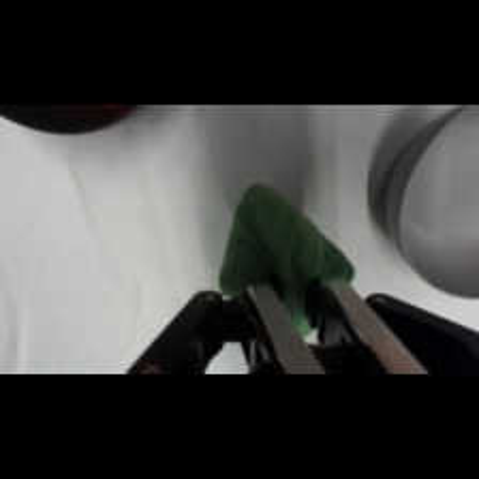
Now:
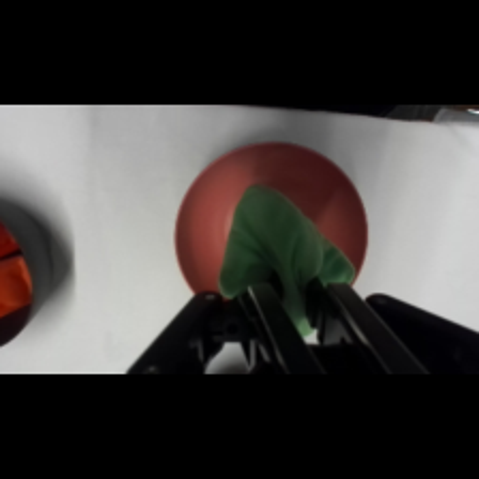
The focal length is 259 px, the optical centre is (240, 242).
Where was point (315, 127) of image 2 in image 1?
out of view
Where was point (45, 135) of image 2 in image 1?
out of view
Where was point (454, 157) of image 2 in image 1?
out of view
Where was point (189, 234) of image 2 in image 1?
out of view
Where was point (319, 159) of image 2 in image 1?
out of view
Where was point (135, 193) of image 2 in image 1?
out of view
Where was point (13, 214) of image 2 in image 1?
out of view
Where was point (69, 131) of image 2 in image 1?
out of view
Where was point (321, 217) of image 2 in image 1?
out of view
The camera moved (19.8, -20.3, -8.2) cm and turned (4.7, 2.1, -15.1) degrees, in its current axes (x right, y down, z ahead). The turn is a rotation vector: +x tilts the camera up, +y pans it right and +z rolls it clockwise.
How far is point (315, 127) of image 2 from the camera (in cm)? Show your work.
In image 1: out of view, so can't triangulate
Depth by eye: about 26.8 cm
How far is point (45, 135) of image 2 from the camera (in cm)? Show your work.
In image 1: out of view, so can't triangulate
Depth by eye: about 27.5 cm
